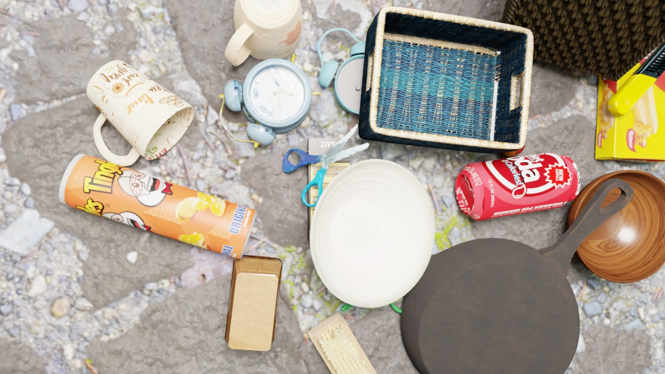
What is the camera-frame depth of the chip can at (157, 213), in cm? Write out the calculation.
Opposite edges: (62, 176), (249, 236)
Actual size parallel to the image plane ≈ 23.2 cm
Size in pixels = √((249 - 62)² + (236 - 176)²) = 196 px
Focal length ≈ 480 px
Distance = focal length · actual size / size in pixels = 480 · 23.2 / 196 = 56.8 cm
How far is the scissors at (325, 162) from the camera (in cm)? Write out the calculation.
Opposite edges: (283, 170), (357, 125)
Actual size parallel to the image plane ≈ 10.5 cm
Size in pixels = √((357 - 283)² + (170 - 125)²) = 87 px
Distance = focal length · actual size / size in pixels = 480 · 10.5 / 87 = 57.9 cm
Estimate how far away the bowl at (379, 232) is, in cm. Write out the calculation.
Opposite edges: (373, 158), (373, 307)
Actual size parallel to the image plane ≈ 18.4 cm
Size in pixels = 307 - 158 = 149 px
Distance = focal length · actual size / size in pixels = 480 · 18.4 / 149 = 59.3 cm
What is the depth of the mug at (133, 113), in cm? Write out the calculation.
Opposite edges: (88, 82), (178, 141)
Actual size parallel to the image plane ≈ 12.6 cm
Size in pixels = √((178 - 88)² + (141 - 82)²) = 108 px
Distance = focal length · actual size / size in pixels = 480 · 12.6 / 108 = 56.0 cm
